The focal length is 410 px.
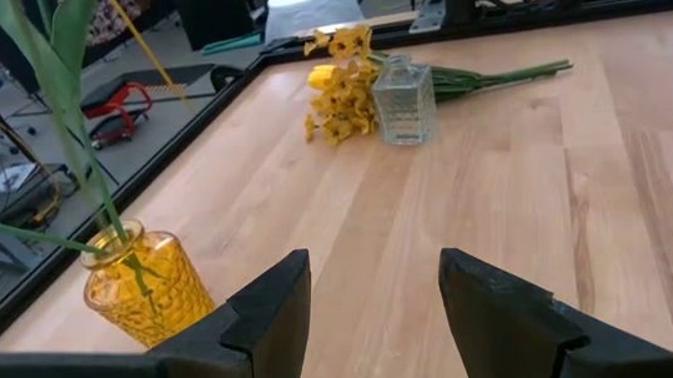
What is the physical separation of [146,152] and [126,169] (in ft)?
0.592

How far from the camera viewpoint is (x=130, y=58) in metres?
4.941

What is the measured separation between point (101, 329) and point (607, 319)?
0.395m

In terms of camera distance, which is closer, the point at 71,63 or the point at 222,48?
the point at 71,63

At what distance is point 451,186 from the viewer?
381 mm

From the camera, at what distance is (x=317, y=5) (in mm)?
2294

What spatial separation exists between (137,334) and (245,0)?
4.094 meters

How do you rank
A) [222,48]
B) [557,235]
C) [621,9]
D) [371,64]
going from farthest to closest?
[222,48], [621,9], [371,64], [557,235]

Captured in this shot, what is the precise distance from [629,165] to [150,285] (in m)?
0.392

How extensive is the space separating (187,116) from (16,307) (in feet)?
9.534

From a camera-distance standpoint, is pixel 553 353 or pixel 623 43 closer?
pixel 553 353

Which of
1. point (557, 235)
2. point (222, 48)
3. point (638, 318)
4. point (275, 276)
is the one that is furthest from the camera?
point (222, 48)

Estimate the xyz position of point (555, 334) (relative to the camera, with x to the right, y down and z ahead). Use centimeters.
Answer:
(3.4, 2.2, 6.1)

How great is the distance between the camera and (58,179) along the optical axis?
9.153ft

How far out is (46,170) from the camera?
2.773m

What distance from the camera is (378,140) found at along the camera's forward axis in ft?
1.570

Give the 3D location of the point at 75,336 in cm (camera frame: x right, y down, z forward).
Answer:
(-23.5, 13.3, 35.6)

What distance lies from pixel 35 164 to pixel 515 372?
138.47 inches

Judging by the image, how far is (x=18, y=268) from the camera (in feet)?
7.119

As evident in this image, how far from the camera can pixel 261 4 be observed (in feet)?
14.516

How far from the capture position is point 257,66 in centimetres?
77.8

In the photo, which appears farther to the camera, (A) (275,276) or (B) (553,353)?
(A) (275,276)

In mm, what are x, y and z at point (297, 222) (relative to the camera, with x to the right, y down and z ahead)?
(-38, 33, 400)
